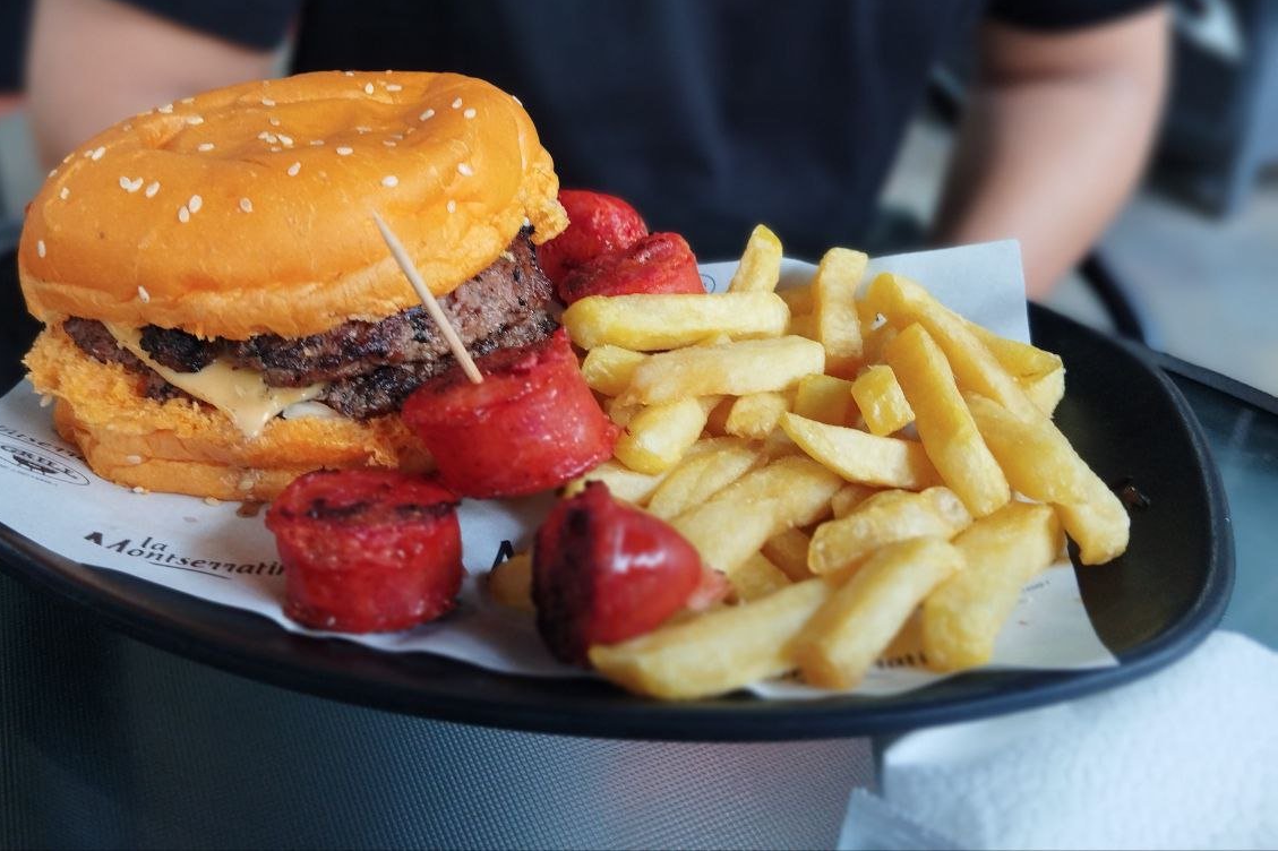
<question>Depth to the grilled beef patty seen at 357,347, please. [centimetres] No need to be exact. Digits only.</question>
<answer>43</answer>
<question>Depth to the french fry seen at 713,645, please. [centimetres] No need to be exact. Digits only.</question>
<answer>36</answer>
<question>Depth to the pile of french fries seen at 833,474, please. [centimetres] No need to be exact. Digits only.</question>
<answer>41</answer>
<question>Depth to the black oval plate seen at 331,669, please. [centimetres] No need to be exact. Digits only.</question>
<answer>36</answer>
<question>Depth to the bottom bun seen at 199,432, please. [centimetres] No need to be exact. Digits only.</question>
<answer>44</answer>
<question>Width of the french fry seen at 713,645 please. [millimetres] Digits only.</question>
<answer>15</answer>
